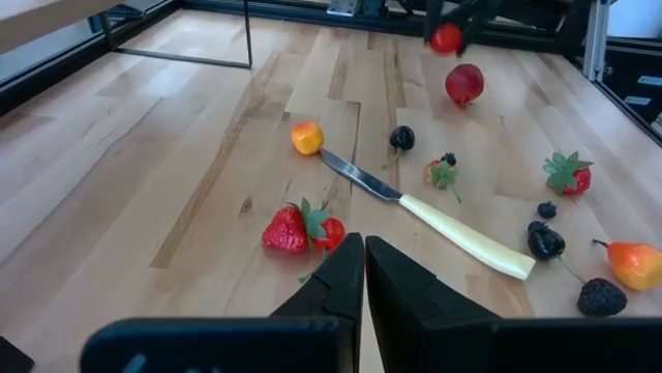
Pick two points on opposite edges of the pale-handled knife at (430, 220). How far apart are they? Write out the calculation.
True size ≈ 18.1 cm
Opposite edges: (330, 167), (529, 272)
Size in pixels = √((529 - 330)² + (272 - 167)²) = 225 px
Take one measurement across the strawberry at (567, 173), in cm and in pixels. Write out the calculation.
True size ≈ 3.3 cm
Opposite edges: (567, 159), (569, 194)
Size in pixels = √((569 - 567)² + (194 - 159)²) = 35 px
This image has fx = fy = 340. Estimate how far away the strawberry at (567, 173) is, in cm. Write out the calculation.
Distance from the camera = focal length × true size / size in pixels = 340 × 3.3 / 35 = 32.1 cm
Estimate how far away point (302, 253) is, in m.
0.243
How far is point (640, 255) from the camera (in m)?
0.235
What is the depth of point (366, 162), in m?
0.329
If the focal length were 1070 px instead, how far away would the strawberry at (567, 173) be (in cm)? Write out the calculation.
Distance from the camera = focal length × true size / size in pixels = 1070 × 3.3 / 35 = 100.9 cm
